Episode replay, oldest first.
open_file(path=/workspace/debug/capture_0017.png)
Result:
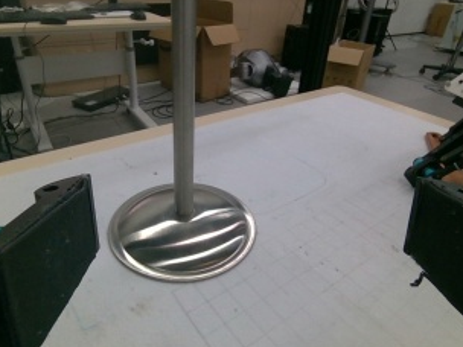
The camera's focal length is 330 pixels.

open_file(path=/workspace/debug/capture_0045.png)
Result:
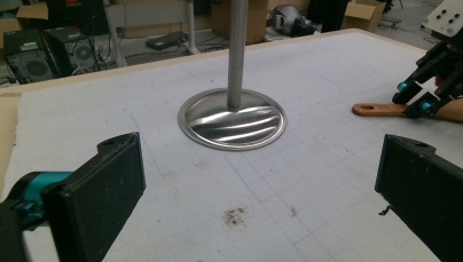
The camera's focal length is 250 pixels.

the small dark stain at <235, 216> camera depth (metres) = 0.227
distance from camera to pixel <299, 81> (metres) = 0.442
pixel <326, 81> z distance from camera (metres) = 0.445
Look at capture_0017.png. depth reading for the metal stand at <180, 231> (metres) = 0.328
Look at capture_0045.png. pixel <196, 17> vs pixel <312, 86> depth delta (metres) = 2.080
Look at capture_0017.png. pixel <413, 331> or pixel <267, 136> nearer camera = pixel <413, 331>
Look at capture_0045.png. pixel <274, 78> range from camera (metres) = 0.449
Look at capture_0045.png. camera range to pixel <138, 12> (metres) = 1.803
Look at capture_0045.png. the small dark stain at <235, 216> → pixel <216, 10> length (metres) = 2.564
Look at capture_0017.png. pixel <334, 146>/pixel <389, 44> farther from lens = pixel <389, 44>
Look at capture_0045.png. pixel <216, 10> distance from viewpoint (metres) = 2.450
